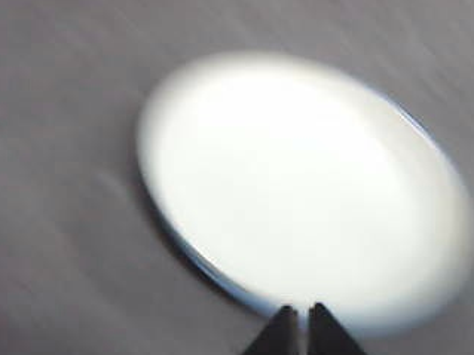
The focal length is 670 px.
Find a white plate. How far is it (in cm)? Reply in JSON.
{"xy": [290, 177], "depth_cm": 45.2}
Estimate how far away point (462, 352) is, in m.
0.400
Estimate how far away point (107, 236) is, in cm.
39.8
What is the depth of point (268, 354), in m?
0.101
